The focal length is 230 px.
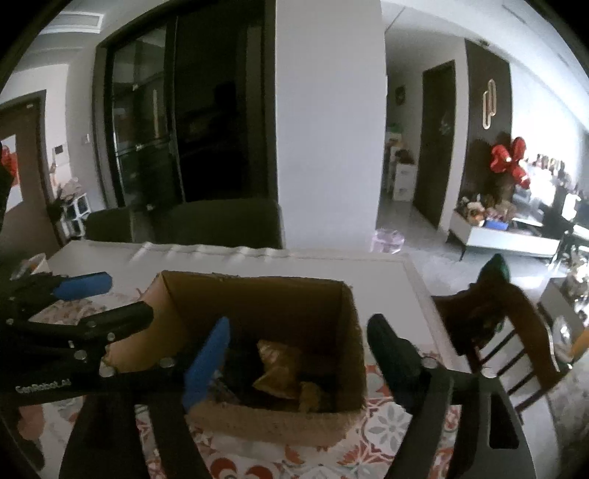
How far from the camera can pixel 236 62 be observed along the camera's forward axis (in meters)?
1.04

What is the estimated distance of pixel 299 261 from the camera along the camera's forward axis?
1.801 feet

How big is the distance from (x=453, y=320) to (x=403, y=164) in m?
3.06

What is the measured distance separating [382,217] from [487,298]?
242.8 centimetres

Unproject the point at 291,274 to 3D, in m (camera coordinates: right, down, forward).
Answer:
(-0.014, 0.046, 0.503)

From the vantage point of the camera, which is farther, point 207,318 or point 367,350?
point 367,350

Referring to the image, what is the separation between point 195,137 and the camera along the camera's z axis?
1287 millimetres

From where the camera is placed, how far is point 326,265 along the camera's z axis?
52.9 centimetres

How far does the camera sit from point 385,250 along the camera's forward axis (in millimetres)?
1608

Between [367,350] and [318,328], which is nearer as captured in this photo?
[318,328]

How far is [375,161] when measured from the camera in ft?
3.77

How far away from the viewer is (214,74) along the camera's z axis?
106.7 cm

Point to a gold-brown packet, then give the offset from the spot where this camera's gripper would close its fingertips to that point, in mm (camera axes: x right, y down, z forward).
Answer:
(278, 368), offset (-25, 102, 120)

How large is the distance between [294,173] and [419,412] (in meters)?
1.28

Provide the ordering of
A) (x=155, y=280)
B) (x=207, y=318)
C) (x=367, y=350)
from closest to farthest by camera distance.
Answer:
(x=155, y=280) → (x=207, y=318) → (x=367, y=350)

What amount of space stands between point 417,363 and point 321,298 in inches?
6.88

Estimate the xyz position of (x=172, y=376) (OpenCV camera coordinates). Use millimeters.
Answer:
(-48, 46, 67)

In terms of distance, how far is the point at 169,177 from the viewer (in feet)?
4.59
